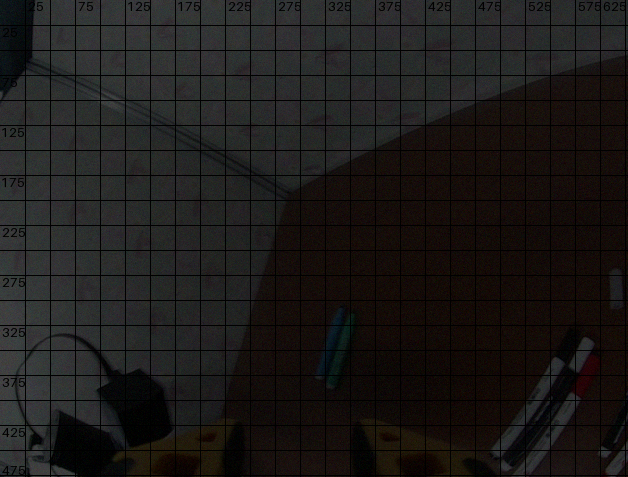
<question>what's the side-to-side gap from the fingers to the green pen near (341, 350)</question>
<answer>5.1 centimetres to the right, approximately.</answer>
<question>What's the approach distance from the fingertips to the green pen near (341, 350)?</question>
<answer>30.7 centimetres or so.</answer>
